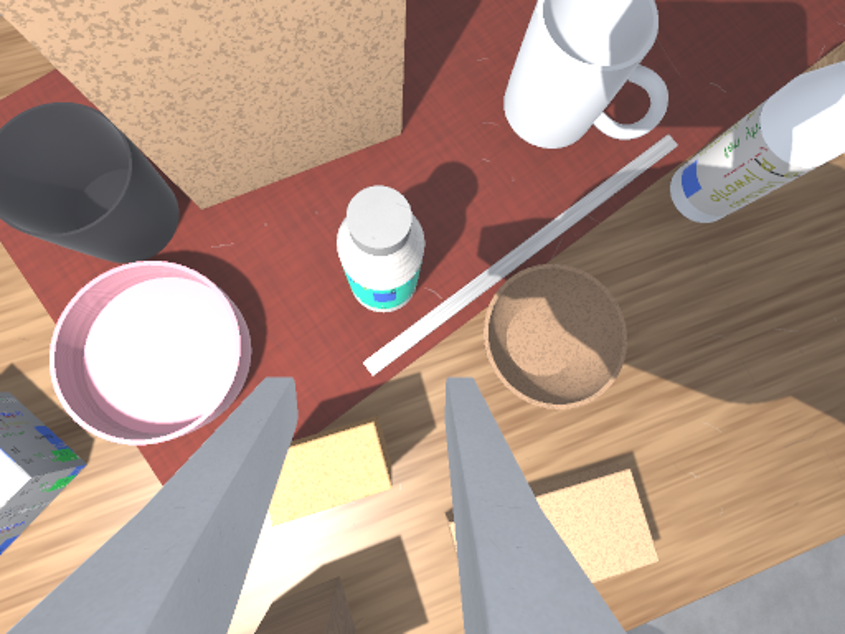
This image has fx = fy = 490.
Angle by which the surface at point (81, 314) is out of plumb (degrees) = 4 degrees
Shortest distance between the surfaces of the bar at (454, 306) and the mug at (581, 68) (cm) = 2.3 cm
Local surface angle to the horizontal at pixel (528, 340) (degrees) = 0 degrees
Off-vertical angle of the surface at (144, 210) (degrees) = 4 degrees
